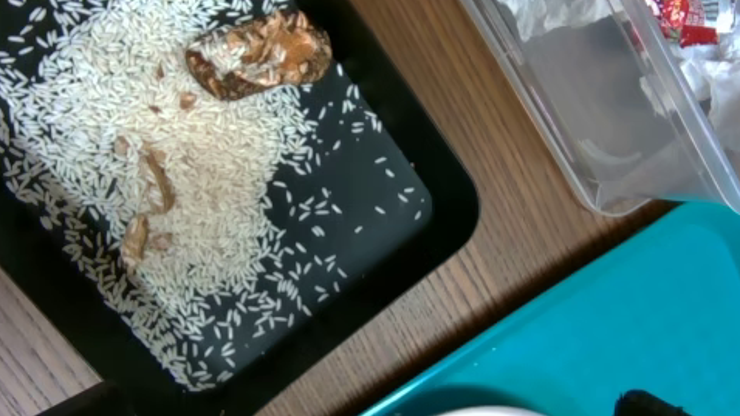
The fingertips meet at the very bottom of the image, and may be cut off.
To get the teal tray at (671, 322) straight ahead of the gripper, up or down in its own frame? down
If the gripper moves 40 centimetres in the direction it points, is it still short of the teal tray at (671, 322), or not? no
